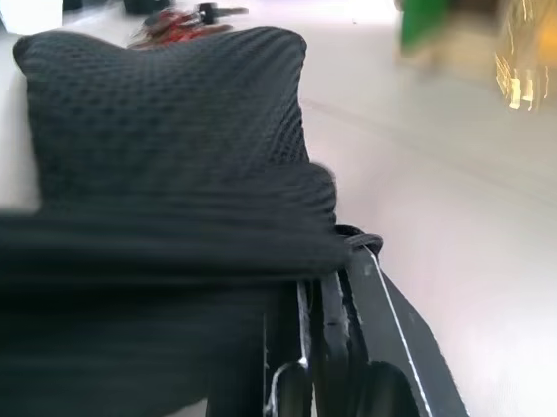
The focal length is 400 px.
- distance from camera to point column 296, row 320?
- roughly 2.5 inches
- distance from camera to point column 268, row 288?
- roughly 2.7 inches
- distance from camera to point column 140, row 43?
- roughly 14.7 inches
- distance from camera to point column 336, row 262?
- roughly 2.8 inches
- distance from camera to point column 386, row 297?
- roughly 2.7 inches
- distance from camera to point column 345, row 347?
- roughly 2.5 inches
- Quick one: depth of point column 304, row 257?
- roughly 2.7 inches
